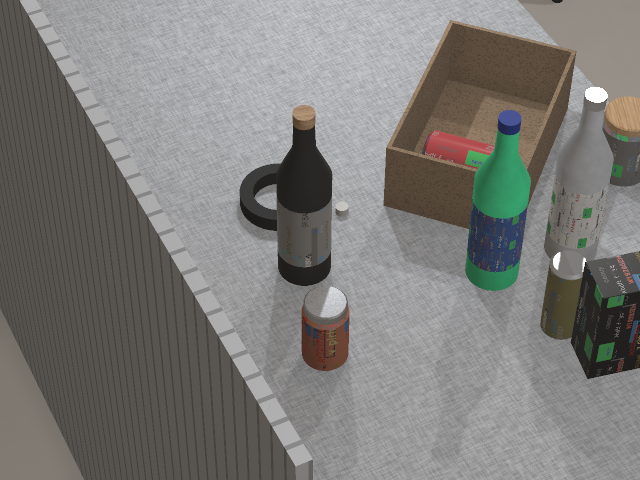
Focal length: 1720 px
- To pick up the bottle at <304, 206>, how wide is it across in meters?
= 0.07
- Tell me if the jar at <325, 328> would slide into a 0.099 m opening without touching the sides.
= yes
